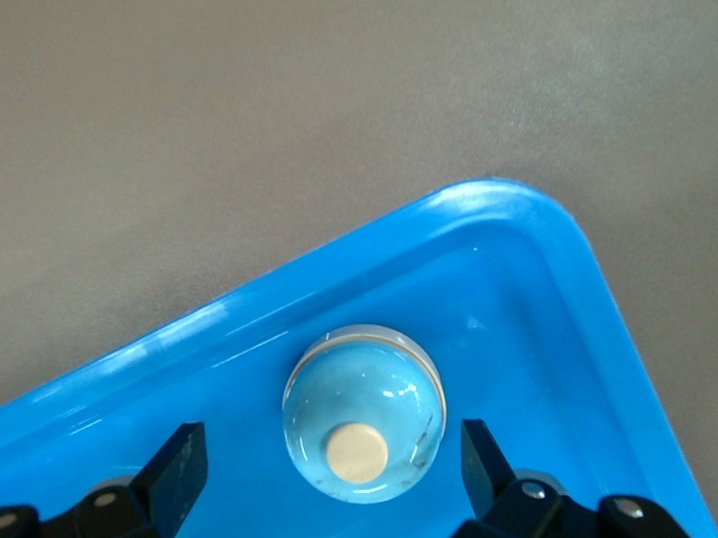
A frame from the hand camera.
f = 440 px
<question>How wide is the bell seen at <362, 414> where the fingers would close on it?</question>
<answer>about 5.8 centimeters</answer>
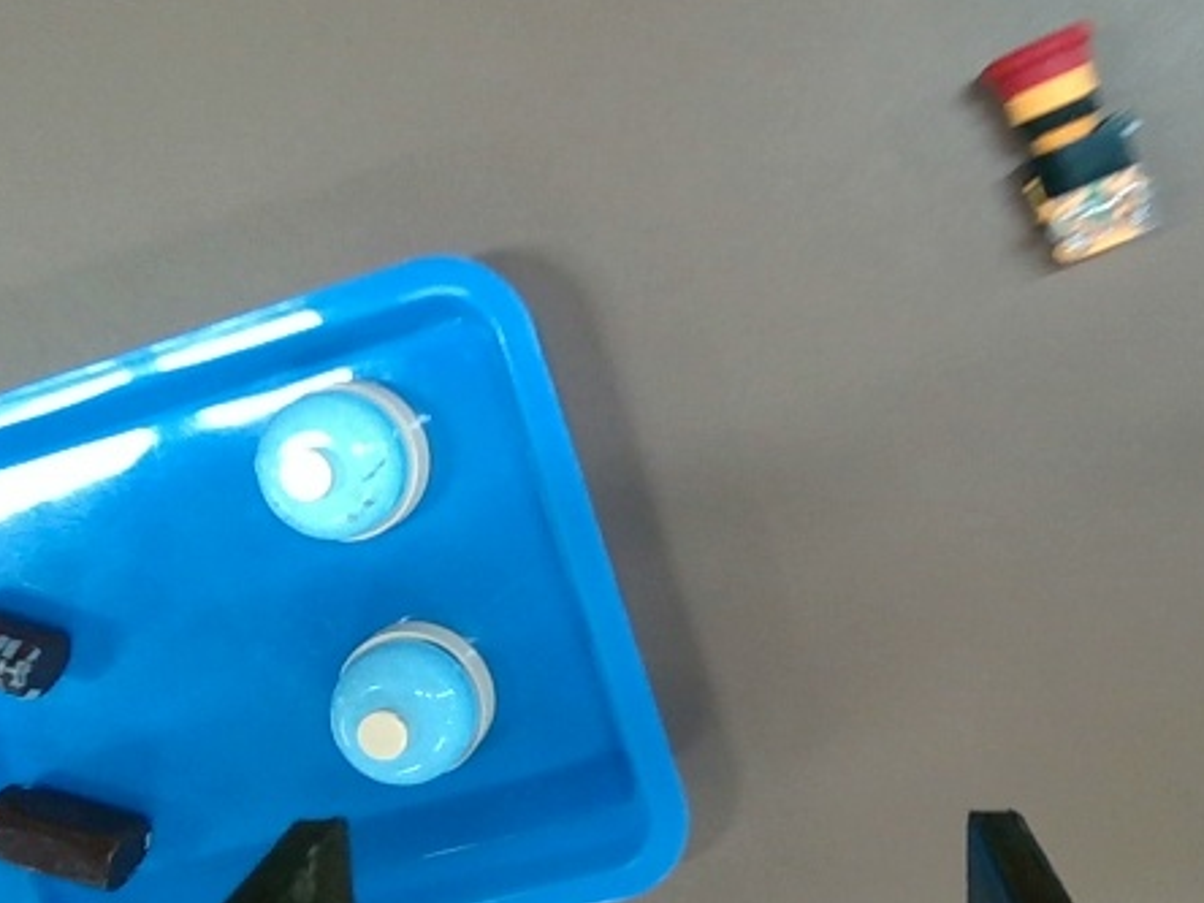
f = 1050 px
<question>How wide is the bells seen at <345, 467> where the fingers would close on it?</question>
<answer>about 6.3 centimeters</answer>
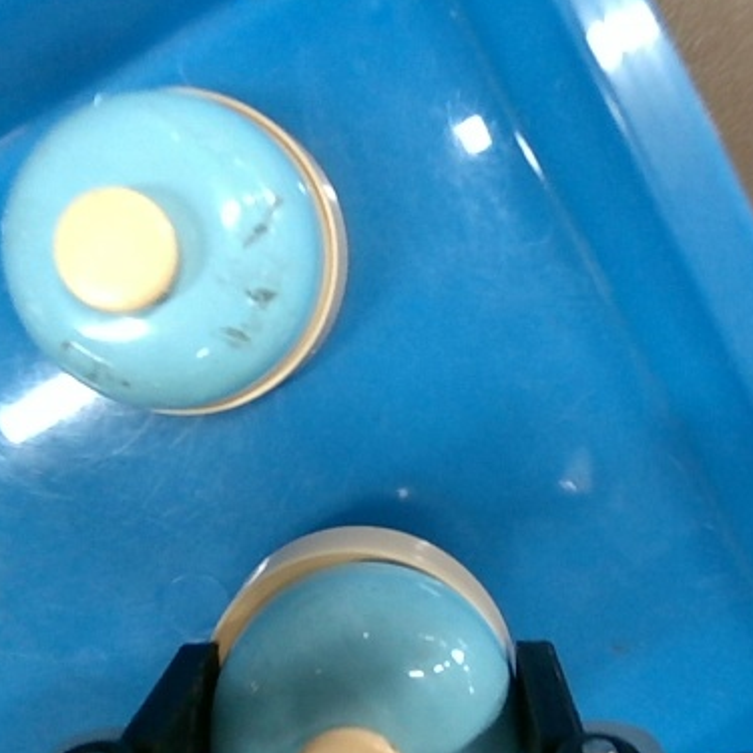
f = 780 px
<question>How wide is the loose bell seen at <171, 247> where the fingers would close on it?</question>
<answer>about 6.1 centimeters</answer>
